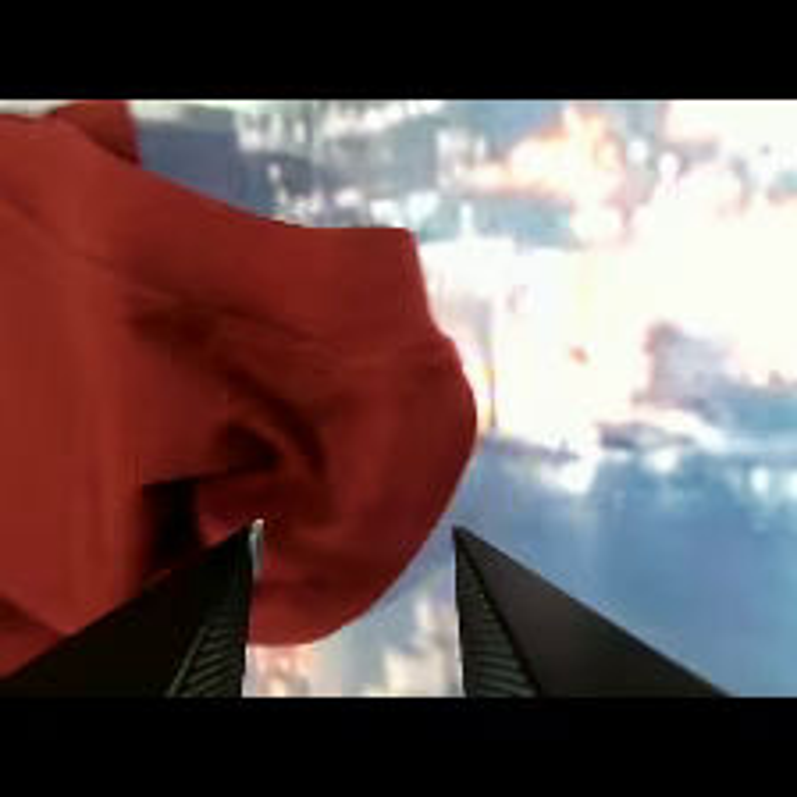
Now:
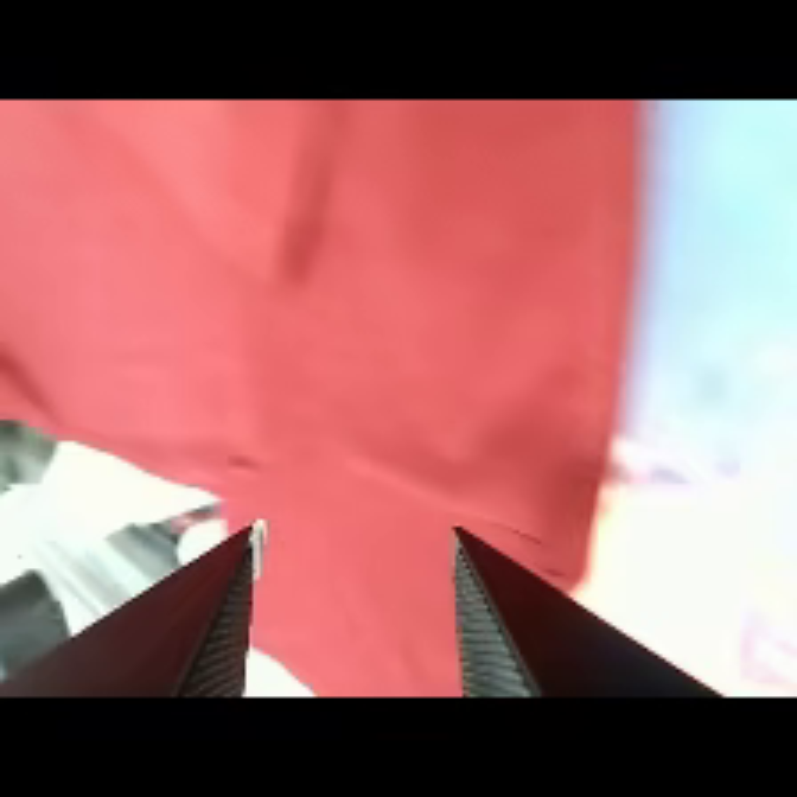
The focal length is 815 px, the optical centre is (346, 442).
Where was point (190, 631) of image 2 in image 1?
on the gripper
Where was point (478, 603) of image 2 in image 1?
on the gripper
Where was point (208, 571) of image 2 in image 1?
on the gripper
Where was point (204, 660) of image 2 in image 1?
on the gripper
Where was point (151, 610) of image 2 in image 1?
on the gripper
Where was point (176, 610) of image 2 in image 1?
on the gripper
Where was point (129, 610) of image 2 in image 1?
on the gripper
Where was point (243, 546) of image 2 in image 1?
on the gripper
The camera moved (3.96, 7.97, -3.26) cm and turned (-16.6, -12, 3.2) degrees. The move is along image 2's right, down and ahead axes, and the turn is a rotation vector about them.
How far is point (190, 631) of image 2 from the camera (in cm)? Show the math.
In image 1: it moves with the camera, so can't triangulate
Depth by eye: about 14.3 cm
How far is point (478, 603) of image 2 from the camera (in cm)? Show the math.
In image 1: it moves with the camera, so can't triangulate
Depth by eye: about 17.0 cm
